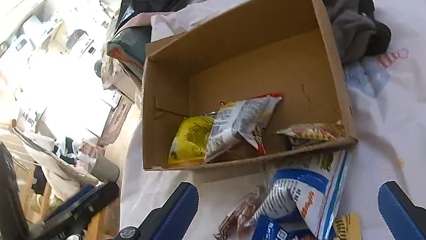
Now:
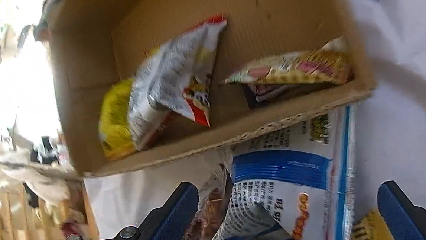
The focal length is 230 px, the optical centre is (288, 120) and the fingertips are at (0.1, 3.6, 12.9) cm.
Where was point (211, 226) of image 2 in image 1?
[245, 217]
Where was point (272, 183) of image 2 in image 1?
[296, 181]
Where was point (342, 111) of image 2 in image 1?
[342, 156]
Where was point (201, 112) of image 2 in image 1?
[260, 146]
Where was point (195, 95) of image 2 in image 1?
[256, 136]
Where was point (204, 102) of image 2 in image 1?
[260, 142]
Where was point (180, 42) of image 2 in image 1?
[253, 103]
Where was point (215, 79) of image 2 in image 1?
[268, 130]
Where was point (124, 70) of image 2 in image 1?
[197, 107]
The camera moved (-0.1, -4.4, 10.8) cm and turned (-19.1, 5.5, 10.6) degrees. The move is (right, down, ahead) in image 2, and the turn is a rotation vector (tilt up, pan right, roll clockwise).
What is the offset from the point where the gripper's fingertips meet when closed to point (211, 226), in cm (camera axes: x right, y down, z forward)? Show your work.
Match in image 1: (245, 217)
Lens distortion: large, but it has little effect on this depth
Corrected for the turn = (245, 217) rotated by (19.1, -5.5, -10.6) degrees = (237, 144)
Parallax in y = 144 - 226 = -82 px
Pixels from centre = 144 - 120 = 24 px
Depth = (focal length × move down - pixels from centre × move ahead) / parallax = (230 × (-4.4) - 24 × 10.8) / (-82) = (-1012 - 259.2) / (-82) = -1271.2 / (-82) = 15.5 cm
Right of the camera ≈ -5.9 cm
Down from the camera ≈ 8.1 cm
Offset = (right, down, depth) - fingertips = (-5.9, 8.1, 15.5) - (0.1, 3.6, 12.9) = (-6.0, 4.5, 2.6) cm
Would closing now pinch that exact spot? no
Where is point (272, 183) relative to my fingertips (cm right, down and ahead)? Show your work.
Match in image 1: (296, 181)
Lens distortion: small
Corrected for the turn = (296, 181) rotated by (19.1, -5.5, -10.6) degrees = (278, 103)
Parallax in y = 103 - 183 = -80 px
Pixels from centre = 103 - 120 = -17 px
Depth = (focal length × move down - pixels from centre × move ahead) / parallax = (230 × (-4.4) - (-17) × 10.8) / (-80) = (-1012 - (-183.6)) / (-80) = -828.4 / (-80) = 10.4 cm
Right of the camera = (x - centre x) × depth / focal length = (272 - 288) × 10.4 / 230 = -0.7 cm
Down from the camera = (y - centre y) × depth / focal length = (183 - 120) × 10.4 / 230 = 2.8 cm
Offset = (right, down, depth) - fingertips = (-0.7, 2.8, 10.4) - (0.1, 3.6, 12.9) = (-0.8, -0.8, -2.5) cm
Would closing now pinch that exact spot? maybe
